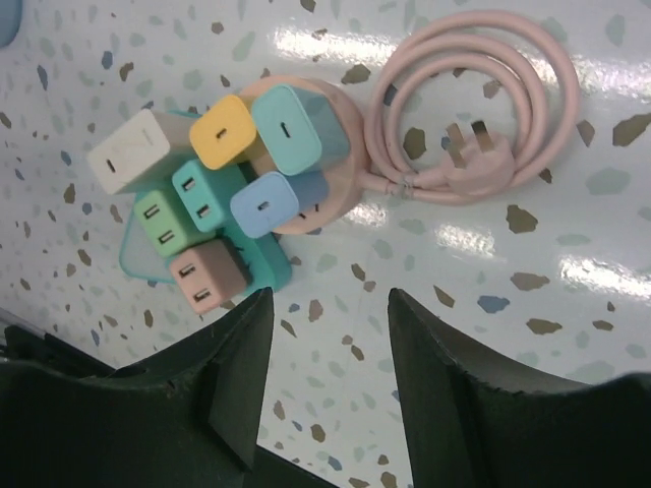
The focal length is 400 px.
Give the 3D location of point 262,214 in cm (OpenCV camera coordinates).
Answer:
(-3.9, -2.0, 22.0)

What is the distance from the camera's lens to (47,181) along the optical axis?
0.406 m

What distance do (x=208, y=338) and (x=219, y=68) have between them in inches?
9.82

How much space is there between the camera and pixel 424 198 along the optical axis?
0.237m

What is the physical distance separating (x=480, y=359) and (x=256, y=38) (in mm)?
262

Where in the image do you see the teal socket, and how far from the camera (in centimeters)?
[265, 267], 28.2 centimeters

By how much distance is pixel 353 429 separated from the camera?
1.090 feet

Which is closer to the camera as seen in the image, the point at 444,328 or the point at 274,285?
the point at 444,328

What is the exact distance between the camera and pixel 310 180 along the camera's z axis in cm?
22.8

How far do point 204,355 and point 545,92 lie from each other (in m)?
0.215

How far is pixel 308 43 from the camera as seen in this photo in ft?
0.833

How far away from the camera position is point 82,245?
41.2cm

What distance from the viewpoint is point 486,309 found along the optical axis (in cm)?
25.7

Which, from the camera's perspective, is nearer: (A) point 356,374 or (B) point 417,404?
(B) point 417,404

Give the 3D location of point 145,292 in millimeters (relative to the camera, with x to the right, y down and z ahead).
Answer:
(-184, 41, 391)

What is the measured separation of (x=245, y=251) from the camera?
0.928ft

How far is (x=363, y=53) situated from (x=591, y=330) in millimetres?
215

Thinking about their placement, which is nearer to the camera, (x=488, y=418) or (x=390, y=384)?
(x=488, y=418)
